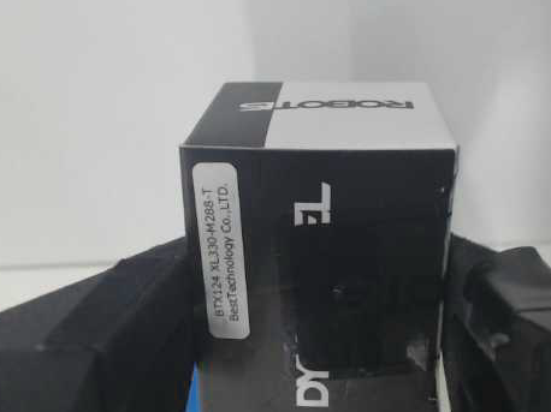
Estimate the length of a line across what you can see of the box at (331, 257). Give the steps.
Real size ≈ 4.5 cm
Edges: (190, 257), (445, 257)
Size in the image = 445 - 190 = 255 px
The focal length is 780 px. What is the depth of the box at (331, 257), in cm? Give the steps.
Depth = focal length · real size / size in the image = 780 · 4.5 / 255 = 13.8 cm
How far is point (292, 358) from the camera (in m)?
0.144
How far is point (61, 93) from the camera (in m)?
0.202
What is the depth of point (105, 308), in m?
0.105
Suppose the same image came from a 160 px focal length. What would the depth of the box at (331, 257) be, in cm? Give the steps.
Depth = focal length · real size / size in the image = 160 · 4.5 / 255 = 2.8 cm
